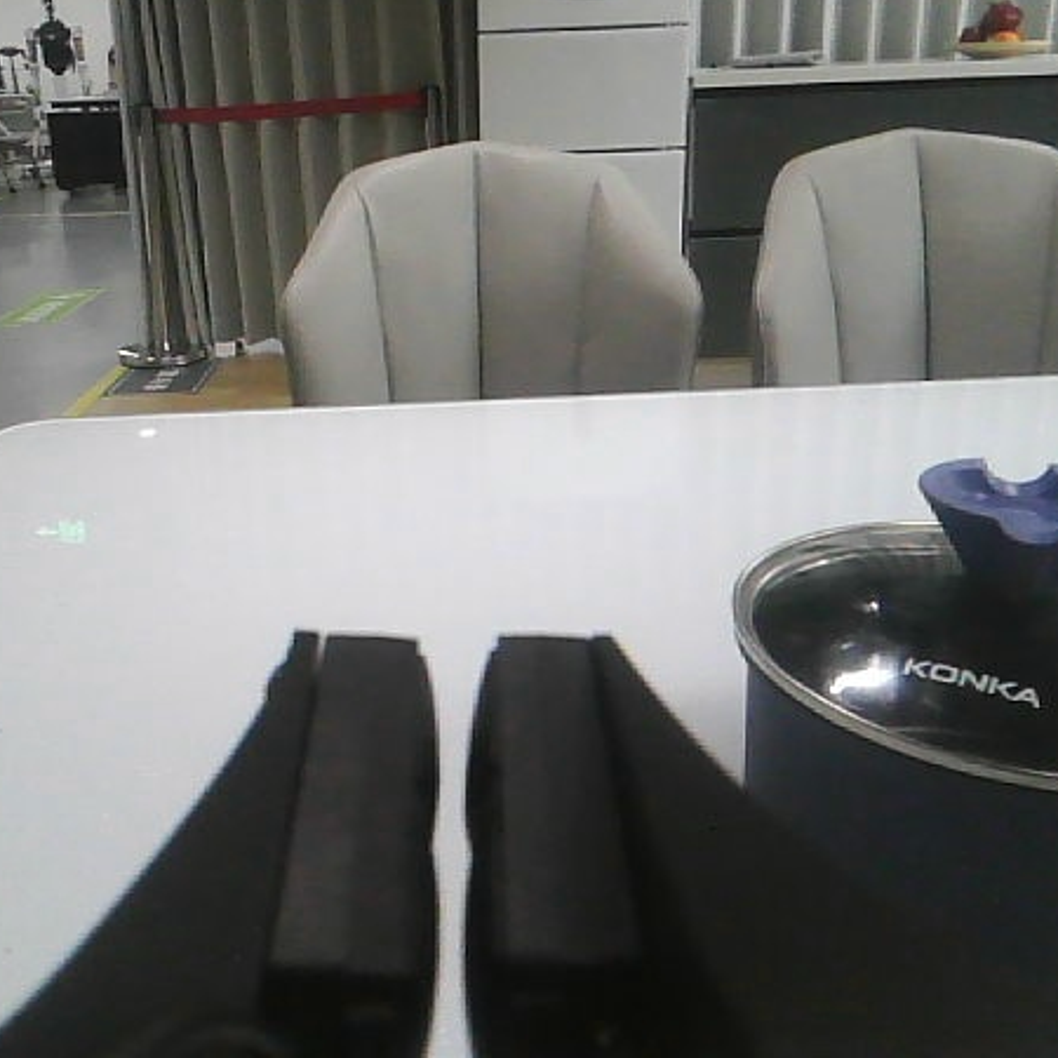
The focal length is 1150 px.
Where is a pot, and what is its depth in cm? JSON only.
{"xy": [979, 687], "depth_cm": 32.6}
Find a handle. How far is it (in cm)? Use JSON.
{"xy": [1021, 534], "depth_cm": 33.9}
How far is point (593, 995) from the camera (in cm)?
7.4
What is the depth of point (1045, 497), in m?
0.37
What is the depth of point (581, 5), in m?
2.95
